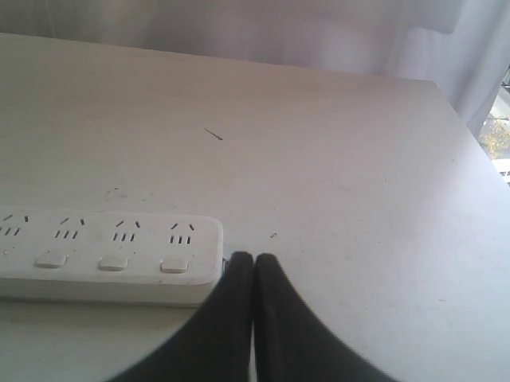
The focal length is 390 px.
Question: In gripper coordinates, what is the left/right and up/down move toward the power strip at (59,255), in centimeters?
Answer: left: 12.9; down: 7.3

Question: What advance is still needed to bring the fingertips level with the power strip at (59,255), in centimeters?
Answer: 13.1

